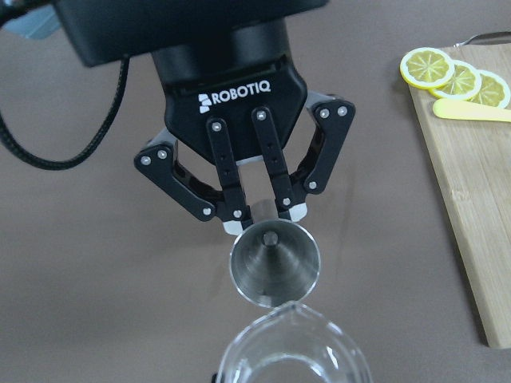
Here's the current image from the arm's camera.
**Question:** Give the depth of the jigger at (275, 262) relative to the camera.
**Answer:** Maybe 22.6 cm.

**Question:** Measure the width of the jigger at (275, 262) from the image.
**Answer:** 4.8 cm

